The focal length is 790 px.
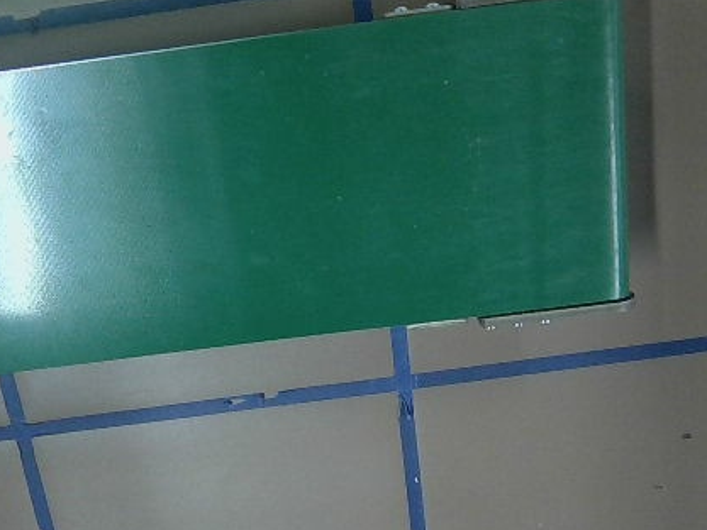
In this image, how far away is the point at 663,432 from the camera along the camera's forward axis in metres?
0.500

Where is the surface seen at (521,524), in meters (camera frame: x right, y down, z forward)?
(0.111, 0.171, 0.513)

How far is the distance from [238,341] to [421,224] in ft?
0.362

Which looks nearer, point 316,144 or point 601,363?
point 316,144

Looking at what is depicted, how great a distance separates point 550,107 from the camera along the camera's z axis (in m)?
0.382

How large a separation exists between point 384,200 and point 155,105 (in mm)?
119

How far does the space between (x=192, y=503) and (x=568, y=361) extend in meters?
0.258

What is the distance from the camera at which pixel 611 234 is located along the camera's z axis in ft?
1.298

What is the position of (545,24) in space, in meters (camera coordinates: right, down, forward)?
(0.088, -0.111, 0.374)

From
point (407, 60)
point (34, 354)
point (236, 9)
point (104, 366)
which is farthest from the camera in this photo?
point (104, 366)

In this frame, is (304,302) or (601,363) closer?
(304,302)

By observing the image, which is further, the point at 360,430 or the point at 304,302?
the point at 360,430

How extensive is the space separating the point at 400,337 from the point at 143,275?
0.165 m

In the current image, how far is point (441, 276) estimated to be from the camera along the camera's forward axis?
1.306ft

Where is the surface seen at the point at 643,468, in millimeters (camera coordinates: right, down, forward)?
(187, 131, 505)

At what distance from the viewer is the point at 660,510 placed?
1.681 feet

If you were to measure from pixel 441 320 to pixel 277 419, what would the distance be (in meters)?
0.147

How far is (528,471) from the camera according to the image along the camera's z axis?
0.504 m

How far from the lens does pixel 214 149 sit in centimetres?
38.5

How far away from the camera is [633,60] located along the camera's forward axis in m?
0.449

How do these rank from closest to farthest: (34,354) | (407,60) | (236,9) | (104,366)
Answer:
1. (407,60)
2. (34,354)
3. (236,9)
4. (104,366)

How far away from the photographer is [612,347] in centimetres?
48.7

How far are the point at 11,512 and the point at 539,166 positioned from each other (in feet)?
1.302
